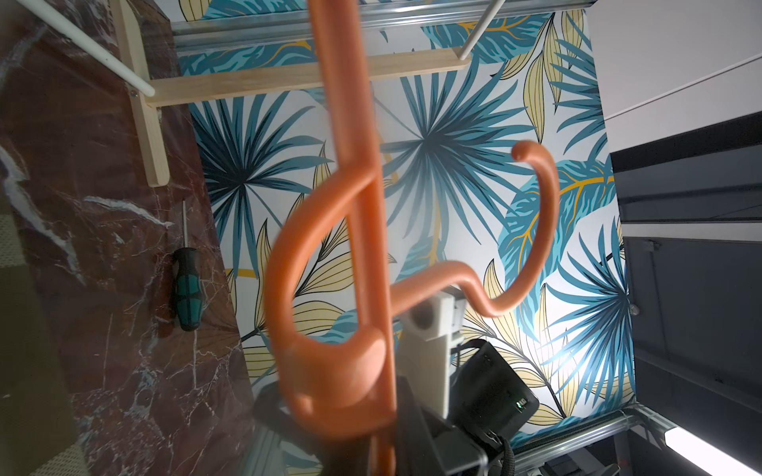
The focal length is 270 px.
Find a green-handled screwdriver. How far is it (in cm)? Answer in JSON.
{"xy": [186, 293], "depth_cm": 33.6}
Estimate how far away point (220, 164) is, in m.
0.555
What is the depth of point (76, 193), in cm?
23.6
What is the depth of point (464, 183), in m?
0.632
